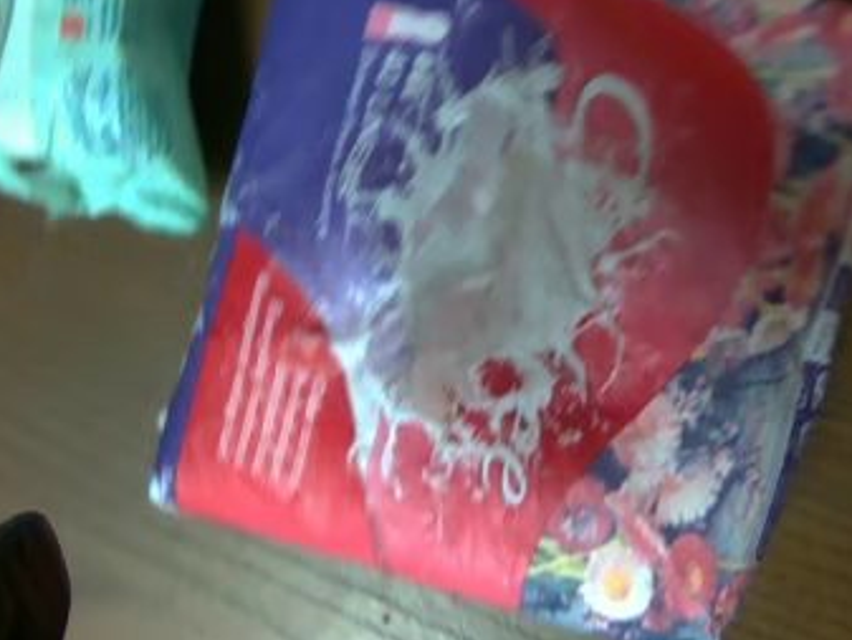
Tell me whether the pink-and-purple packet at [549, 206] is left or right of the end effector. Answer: right
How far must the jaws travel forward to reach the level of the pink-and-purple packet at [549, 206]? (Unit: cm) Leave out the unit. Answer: 6.9
